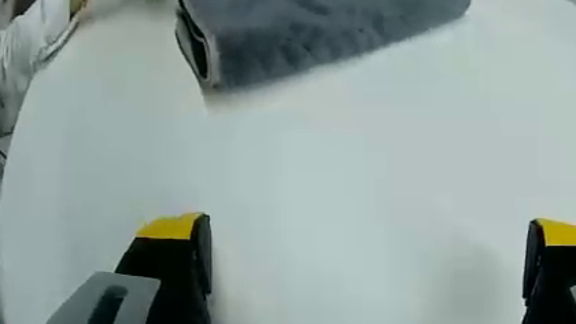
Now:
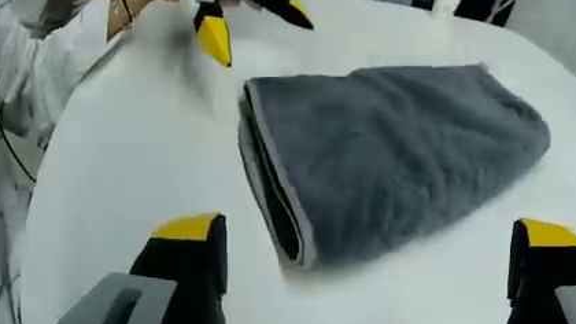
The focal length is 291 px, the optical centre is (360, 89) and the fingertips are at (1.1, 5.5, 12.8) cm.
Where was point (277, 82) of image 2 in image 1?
out of view
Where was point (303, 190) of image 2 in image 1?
[221, 35]
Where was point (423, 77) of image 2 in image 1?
out of view
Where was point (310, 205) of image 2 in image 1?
[226, 43]
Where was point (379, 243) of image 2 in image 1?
[291, 65]
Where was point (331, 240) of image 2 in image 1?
[247, 66]
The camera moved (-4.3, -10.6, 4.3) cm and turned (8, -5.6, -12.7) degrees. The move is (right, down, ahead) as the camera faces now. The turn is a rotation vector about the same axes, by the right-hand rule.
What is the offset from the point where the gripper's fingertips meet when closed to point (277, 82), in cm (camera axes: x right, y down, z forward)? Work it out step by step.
Same point in image 1: out of view, so can't triangulate
Depth by eye ≈ 28.5 cm
Right of the camera ≈ -8.4 cm
Down from the camera ≈ -0.7 cm
Offset = (right, down, depth) - fingertips = (-8.4, -0.7, 28.5) - (1.1, 5.5, 12.8) = (-9.5, -6.2, 15.7) cm
Between the fingers? no
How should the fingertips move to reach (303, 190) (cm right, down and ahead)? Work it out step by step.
Same point in image 1: (221, 35)
Lens distortion: too large to triangulate
Depth by eye ≈ 19.3 cm
Right of the camera ≈ -4.0 cm
Down from the camera ≈ 7.1 cm
Offset = (right, down, depth) - fingertips = (-4.0, 7.1, 19.3) - (1.1, 5.5, 12.8) = (-5.1, 1.6, 6.5) cm
Between the fingers? no
